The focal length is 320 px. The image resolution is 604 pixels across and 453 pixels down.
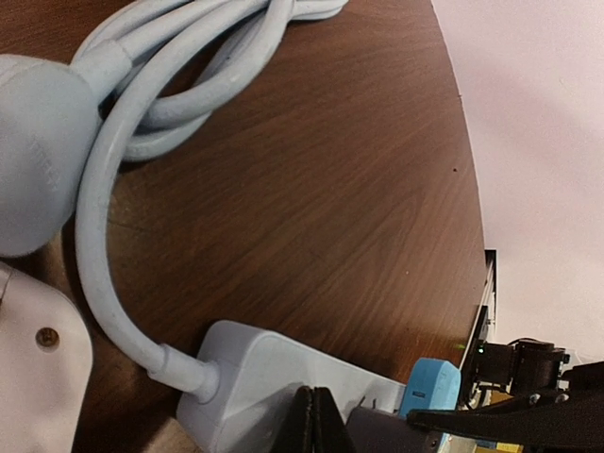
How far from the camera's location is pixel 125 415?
7.5cm

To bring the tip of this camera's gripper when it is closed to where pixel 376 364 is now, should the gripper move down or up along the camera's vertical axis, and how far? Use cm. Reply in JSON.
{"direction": "down", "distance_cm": 3.0}

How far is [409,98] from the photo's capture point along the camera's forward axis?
0.23 meters

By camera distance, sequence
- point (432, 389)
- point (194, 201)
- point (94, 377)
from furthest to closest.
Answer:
point (432, 389), point (194, 201), point (94, 377)

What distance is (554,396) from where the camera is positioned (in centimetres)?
9.9

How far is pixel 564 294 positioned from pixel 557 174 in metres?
0.28

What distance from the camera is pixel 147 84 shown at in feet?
0.19

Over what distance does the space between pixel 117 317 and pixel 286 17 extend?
98 millimetres

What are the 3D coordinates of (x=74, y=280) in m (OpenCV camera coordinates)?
(-0.062, 0.012, 0.068)

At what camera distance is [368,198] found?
17.8cm

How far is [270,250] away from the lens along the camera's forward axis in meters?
0.12

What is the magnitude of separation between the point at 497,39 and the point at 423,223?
35.6 centimetres

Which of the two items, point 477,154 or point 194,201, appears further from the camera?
point 477,154

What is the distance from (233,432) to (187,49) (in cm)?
10.1

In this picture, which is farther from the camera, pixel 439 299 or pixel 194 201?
pixel 439 299

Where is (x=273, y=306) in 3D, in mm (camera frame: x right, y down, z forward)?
(-15, 28, 123)

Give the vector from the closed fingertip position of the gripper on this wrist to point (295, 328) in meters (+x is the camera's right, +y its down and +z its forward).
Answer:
(-0.007, -0.013, 0.040)

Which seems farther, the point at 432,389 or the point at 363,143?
the point at 363,143

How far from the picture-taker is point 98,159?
0.175 feet

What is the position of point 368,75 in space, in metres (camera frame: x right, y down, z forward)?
(0.037, -0.102, 0.182)

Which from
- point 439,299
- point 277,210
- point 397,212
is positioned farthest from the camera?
point 439,299

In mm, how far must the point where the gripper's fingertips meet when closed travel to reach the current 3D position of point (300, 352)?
18

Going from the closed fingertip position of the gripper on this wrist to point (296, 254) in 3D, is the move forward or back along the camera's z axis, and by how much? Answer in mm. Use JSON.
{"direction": "forward", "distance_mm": 41}

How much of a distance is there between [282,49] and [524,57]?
0.43 m

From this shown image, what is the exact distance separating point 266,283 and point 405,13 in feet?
0.94

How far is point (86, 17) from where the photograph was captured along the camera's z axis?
6.2 centimetres

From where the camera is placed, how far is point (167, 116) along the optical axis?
0.07 m
